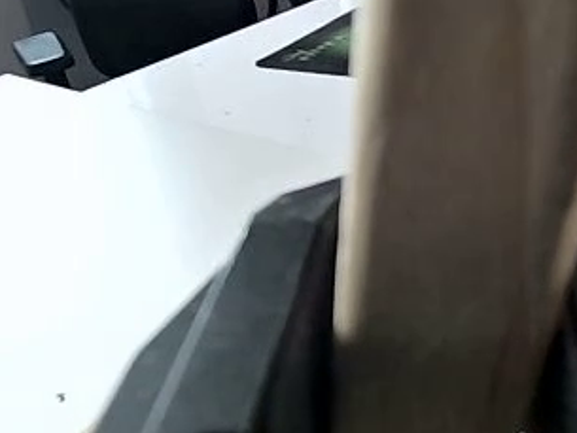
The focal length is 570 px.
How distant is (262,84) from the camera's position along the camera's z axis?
2.182 ft

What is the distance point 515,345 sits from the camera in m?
0.060

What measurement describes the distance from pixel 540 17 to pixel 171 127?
1.882 feet

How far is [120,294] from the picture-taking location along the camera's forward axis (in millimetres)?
393

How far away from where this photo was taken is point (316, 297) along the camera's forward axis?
0.066m

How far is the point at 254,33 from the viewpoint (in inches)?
32.80

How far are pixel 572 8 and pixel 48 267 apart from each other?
430 millimetres

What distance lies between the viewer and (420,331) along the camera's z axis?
0.061 m

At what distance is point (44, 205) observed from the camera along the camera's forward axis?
0.510 m

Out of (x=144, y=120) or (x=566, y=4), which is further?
(x=144, y=120)

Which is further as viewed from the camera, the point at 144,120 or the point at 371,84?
the point at 144,120

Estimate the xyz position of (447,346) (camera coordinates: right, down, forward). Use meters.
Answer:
(0.017, 0.014, 0.061)

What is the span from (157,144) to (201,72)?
7.42 inches

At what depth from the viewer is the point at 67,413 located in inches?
12.67

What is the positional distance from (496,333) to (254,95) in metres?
0.602

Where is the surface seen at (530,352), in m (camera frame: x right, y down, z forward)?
(0.026, 0.015, 0.060)

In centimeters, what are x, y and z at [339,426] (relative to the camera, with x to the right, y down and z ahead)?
(0.6, 2.5, 7.0)

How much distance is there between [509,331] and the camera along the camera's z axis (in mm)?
59

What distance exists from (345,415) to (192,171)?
45.8 centimetres
